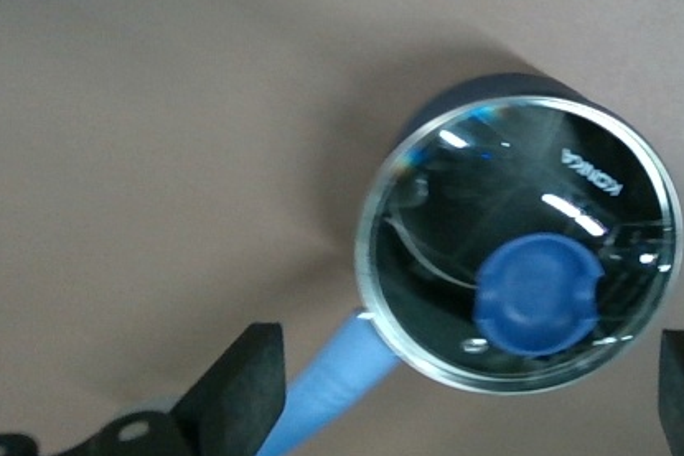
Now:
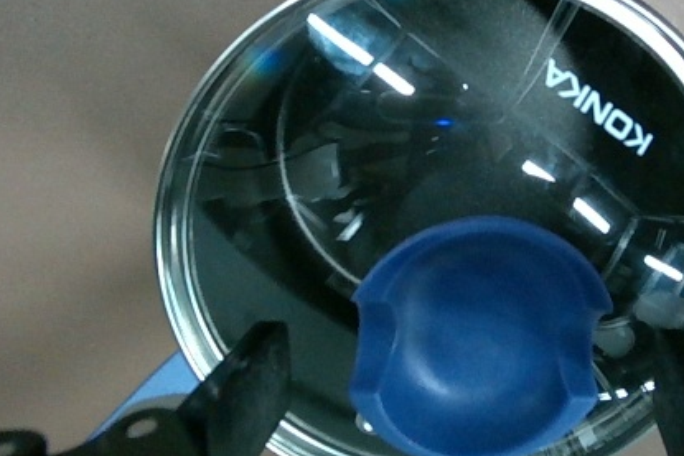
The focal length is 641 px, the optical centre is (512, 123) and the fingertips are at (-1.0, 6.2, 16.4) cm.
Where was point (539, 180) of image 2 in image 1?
[558, 209]
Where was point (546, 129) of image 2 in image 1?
[564, 184]
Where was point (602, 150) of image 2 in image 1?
[595, 193]
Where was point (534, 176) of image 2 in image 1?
[555, 207]
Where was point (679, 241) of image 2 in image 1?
[641, 236]
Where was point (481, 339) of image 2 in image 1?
[538, 291]
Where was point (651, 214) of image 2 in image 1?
[627, 222]
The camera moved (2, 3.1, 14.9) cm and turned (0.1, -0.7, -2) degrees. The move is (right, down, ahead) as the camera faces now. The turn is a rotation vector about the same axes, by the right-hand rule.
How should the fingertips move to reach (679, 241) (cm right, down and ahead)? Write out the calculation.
Same point in image 1: (641, 236)
Lens distortion: small
Without the rotation = (641, 236) rotated by (-0.1, 0.7, 2) degrees = (645, 242)
Parallax in x = 645 - 679 = -34 px
Pixels from centre = 645 - 512 = 133 px
Depth = (focal length × move right - pixels from centre × move ahead) / parallax = (641 × 2 - 133 × 14.9) / (-34) = (1282 - 1981.7) / (-34) = -699.7 / (-34) = 20.6 cm
Right of the camera = (x - centre x) × depth / focal length = (679 - 512) × 20.6 / 641 = 5.4 cm
Down from the camera = (y - centre y) × depth / focal length = (241 - 123) × 20.6 / 641 = 3.8 cm
Offset = (right, down, depth) - fingertips = (5.4, 3.8, 20.6) - (-1.0, 6.2, 16.4) = (6.4, -2.4, 4.2) cm
If I closed now, would that point be between the fingertips? no
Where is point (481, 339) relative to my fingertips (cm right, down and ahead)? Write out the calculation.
Same point in image 1: (538, 291)
Lens distortion: small
Without the rotation = (538, 291) rotated by (-0.1, 0.7, 2) degrees = (540, 293)
Parallax in x = 540 - 481 = 59 px
Pixels from centre = 540 - 512 = 28 px
Depth = (focal length × move right - pixels from centre × move ahead) / parallax = (641 × 2 - 28 × 14.9) / 59 = (1282 - 417.2) / 59 = 864.8 / 59 = 14.7 cm
Right of the camera = (x - centre x) × depth / focal length = (481 - 512) × 14.7 / 641 = -0.7 cm
Down from the camera = (y - centre y) × depth / focal length = (339 - 123) × 14.7 / 641 = 5.0 cm
Offset = (right, down, depth) - fingertips = (-0.7, 5.0, 14.7) - (-1.0, 6.2, 16.4) = (0.3, -1.2, -1.7) cm
If I closed now, would that point be between the fingertips? maybe
